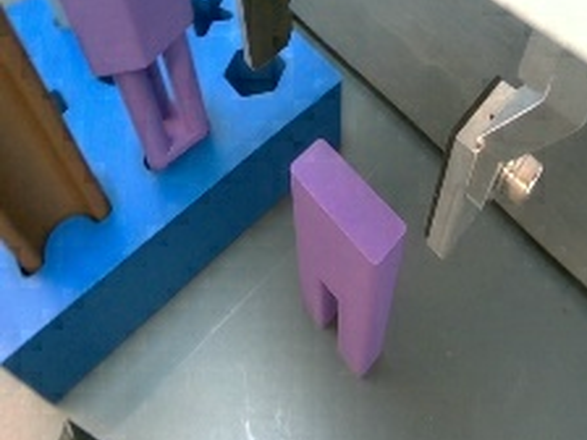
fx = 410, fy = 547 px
Along whichever side is longest, how long is the flat slab-like block at (344, 257), in m? A rough figure will do. Answer: Approx. 0.10 m
Range to the flat slab-like block at (344, 257), in m? A rough figure will do. Answer: Approx. 0.18 m
